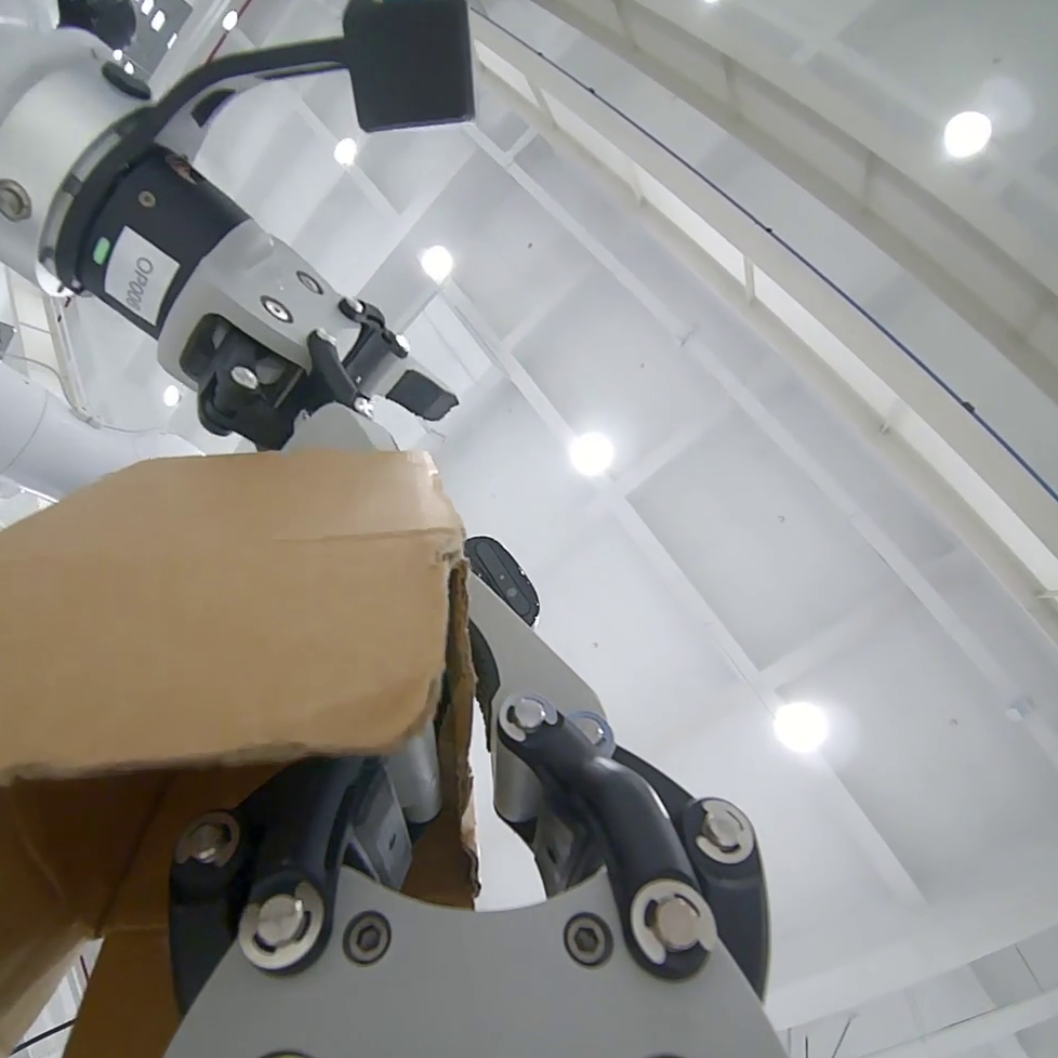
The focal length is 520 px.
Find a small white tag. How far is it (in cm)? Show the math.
Location: (137, 268)
Opposite edges: (110, 256), (165, 292)
Apparent size = √((165 − 110)² + (292 − 256)²) = 66 px
Physical size ≈ 1.9 cm
Depth = focal length × physical size / apparent size = 520 × 1.9 / 66 = 15.0 cm
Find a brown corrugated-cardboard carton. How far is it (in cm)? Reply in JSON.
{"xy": [17, 721], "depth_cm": 5.5}
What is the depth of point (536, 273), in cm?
558.4
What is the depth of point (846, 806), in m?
4.16
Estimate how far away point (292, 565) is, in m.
0.07
